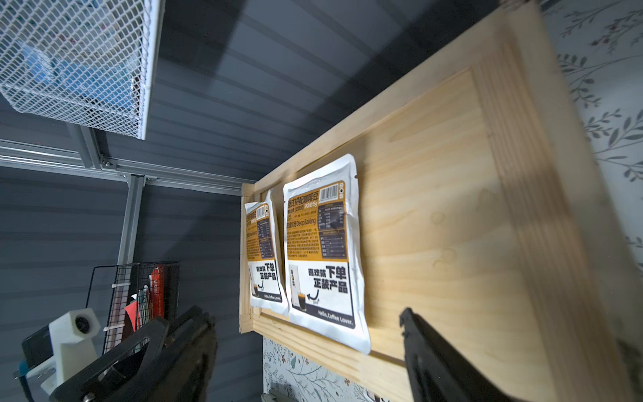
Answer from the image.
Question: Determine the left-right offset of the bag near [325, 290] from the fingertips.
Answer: Right by 0.4 inches.

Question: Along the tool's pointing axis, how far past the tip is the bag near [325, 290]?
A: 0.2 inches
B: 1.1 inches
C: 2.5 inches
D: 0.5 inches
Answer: C

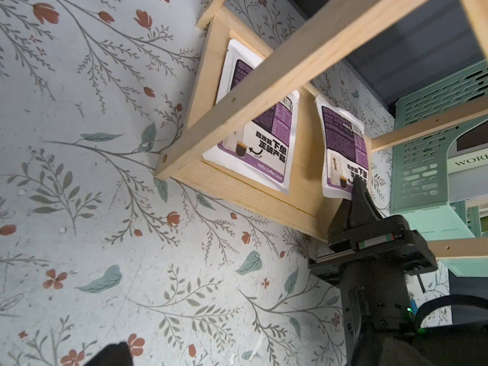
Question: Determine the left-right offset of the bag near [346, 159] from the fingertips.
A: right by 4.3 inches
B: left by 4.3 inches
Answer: A

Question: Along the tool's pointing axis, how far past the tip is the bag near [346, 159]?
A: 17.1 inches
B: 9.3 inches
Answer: B

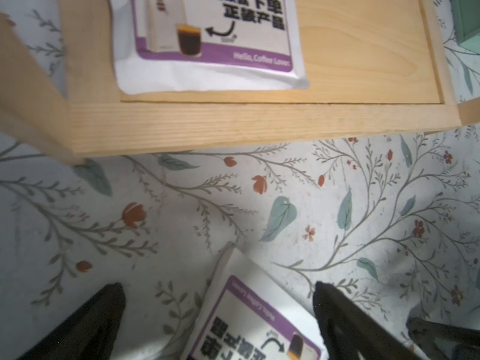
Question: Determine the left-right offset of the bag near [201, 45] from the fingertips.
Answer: Left by 0.3 inches.

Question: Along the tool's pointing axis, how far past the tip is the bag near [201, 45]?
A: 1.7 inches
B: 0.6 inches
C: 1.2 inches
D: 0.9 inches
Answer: A

